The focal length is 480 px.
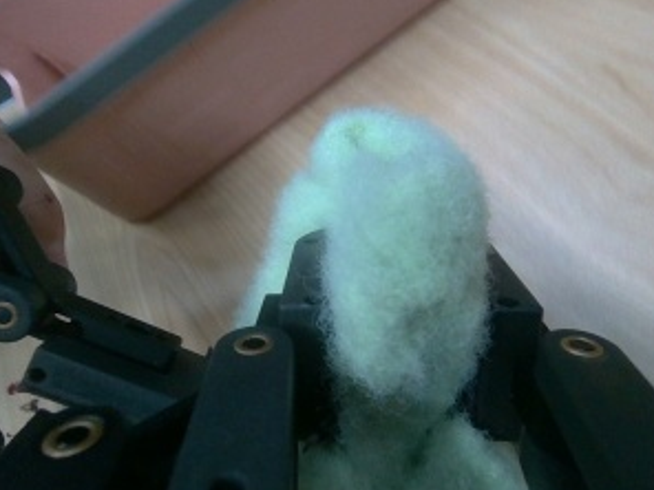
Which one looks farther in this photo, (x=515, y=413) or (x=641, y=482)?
(x=515, y=413)

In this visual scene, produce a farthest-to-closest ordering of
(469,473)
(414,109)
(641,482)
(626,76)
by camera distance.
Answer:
(414,109)
(626,76)
(469,473)
(641,482)

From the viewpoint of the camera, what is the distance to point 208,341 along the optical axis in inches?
8.68

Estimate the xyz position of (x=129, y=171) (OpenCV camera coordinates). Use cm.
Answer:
(-9.8, -3.7, 24.1)

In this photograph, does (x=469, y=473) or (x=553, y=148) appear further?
(x=553, y=148)

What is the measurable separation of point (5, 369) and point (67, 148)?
130mm

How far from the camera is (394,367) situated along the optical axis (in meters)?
0.073

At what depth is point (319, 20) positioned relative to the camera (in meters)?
0.237

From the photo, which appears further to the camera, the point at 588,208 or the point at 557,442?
the point at 588,208

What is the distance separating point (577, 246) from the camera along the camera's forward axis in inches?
7.02

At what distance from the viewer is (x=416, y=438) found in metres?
0.077

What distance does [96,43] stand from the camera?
356 mm

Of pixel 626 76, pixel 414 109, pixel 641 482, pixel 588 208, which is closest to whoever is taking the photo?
pixel 641 482

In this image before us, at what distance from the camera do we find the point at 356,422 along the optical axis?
75 mm

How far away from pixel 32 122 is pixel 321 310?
0.601 ft

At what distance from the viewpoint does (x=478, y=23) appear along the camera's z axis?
0.833 feet

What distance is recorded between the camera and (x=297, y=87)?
259 mm

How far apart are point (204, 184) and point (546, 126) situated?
6.99 inches

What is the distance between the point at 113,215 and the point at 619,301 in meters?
0.243

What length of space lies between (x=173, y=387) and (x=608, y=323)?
147mm

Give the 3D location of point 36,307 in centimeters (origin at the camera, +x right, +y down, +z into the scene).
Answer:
(-4.7, 1.0, 7.8)

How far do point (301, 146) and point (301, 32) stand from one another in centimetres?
5.6

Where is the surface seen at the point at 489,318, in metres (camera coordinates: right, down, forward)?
(0.026, 0.012, 0.076)
